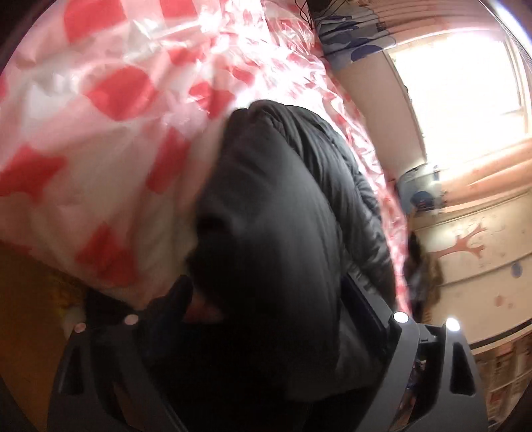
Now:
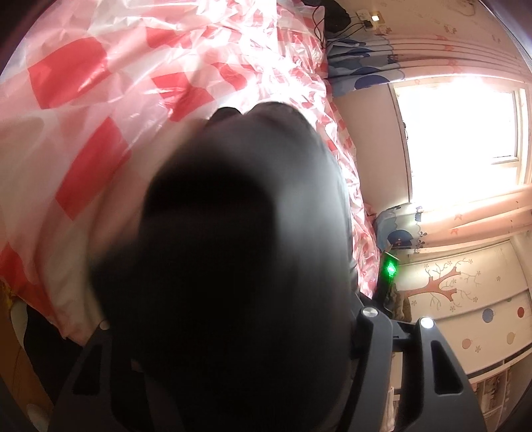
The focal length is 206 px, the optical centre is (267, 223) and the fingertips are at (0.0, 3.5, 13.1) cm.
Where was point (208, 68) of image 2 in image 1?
[222, 73]
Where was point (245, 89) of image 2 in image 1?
[255, 84]
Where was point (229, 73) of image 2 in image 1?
[240, 73]
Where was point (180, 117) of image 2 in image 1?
[216, 114]
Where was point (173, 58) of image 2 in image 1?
[198, 71]
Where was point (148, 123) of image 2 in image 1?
[197, 123]
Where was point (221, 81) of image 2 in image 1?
[236, 81]
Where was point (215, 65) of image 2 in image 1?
[226, 68]
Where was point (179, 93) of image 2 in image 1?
[209, 98]
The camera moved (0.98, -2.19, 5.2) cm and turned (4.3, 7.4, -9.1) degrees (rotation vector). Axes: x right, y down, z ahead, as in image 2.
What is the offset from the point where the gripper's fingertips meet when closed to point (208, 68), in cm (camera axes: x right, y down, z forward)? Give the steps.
Same point in image 1: (222, 73)
Lens distortion: too large to triangulate
Depth by eye ≈ 18.1 cm
Right of the camera ≈ -6.8 cm
Down from the camera ≈ -17.9 cm
Offset = (right, down, depth) − fingertips = (-6.8, -17.9, 18.1) − (0.0, 3.5, 13.1) = (-6.8, -21.4, 5.0) cm
Is that point where the fingertips would close? no
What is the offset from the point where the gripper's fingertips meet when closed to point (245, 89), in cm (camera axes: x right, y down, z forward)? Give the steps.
Same point in image 1: (255, 84)
Lens distortion: too large to triangulate
Depth by eye ≈ 25.4 cm
Right of the camera ≈ -3.1 cm
Down from the camera ≈ -19.6 cm
Offset = (right, down, depth) − fingertips = (-3.1, -19.6, 25.4) − (0.0, 3.5, 13.1) = (-3.1, -23.1, 12.3) cm
Is that point where the fingertips would close? no
